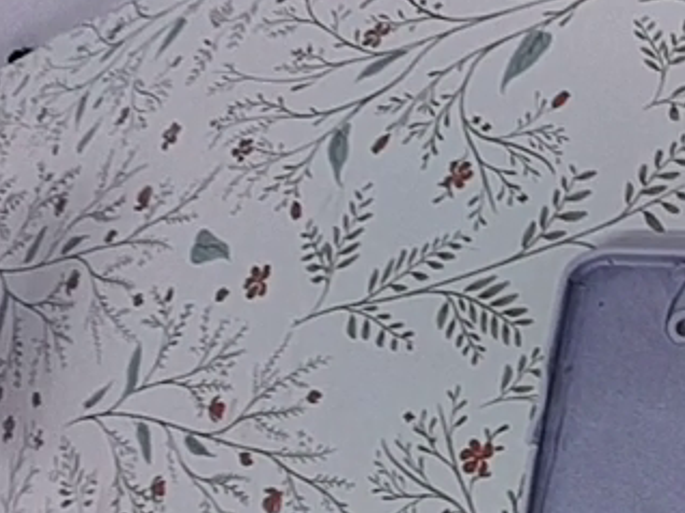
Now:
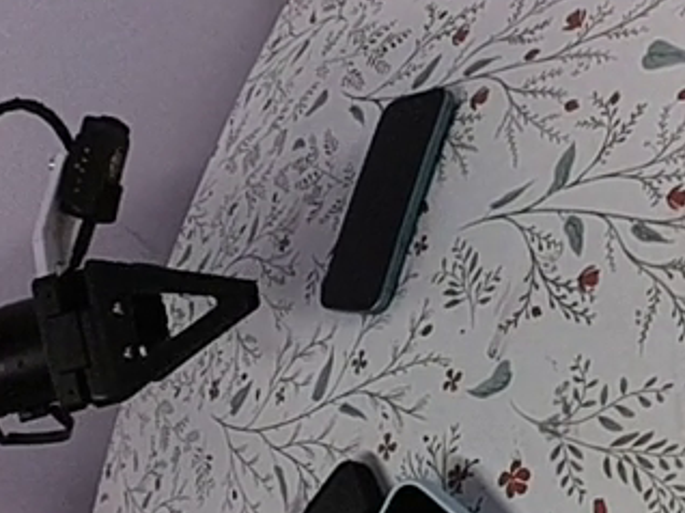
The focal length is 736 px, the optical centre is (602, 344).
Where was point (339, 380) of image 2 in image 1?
out of view
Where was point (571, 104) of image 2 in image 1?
[138, 298]
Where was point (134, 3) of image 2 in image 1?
out of view
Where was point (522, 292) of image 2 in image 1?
[112, 497]
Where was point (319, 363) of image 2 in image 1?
out of view
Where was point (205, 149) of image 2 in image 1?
out of view
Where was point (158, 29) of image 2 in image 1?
out of view
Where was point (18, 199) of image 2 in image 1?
out of view
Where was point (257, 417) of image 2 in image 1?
out of view
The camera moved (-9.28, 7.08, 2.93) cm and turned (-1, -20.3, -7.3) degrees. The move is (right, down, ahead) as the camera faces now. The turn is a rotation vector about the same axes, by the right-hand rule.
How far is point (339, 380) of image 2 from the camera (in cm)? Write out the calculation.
In image 1: out of view, so can't triangulate
Depth by eye ≈ 41.3 cm
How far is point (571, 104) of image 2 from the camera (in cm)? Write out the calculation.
In image 1: (138, 298)
Lens distortion: too large to triangulate
Depth by eye ≈ 36.8 cm
